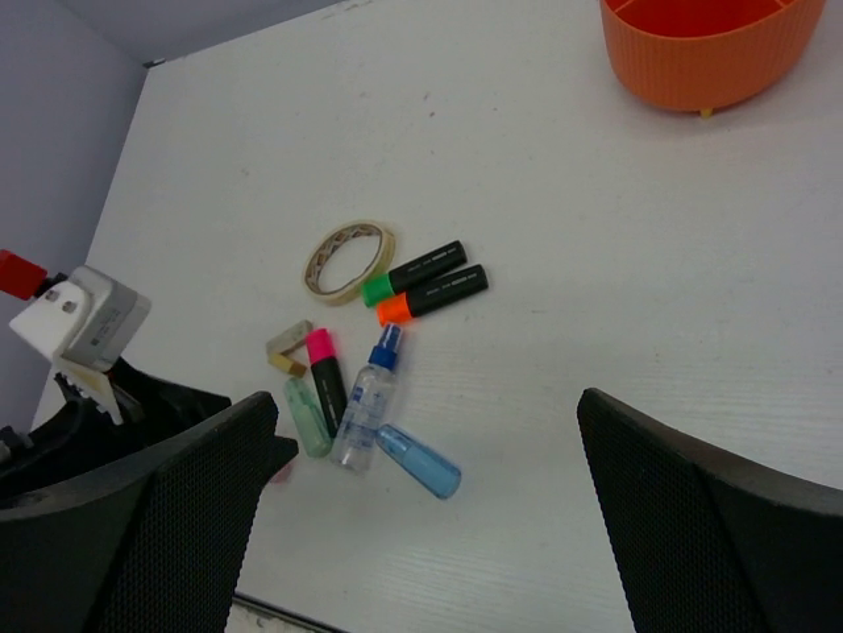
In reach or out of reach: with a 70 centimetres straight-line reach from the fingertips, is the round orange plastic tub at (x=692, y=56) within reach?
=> Yes
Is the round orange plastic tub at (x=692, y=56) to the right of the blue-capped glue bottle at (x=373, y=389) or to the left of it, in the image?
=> right
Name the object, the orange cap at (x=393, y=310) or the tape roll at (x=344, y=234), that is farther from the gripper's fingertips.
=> tape roll
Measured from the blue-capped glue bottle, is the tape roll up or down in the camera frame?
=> up
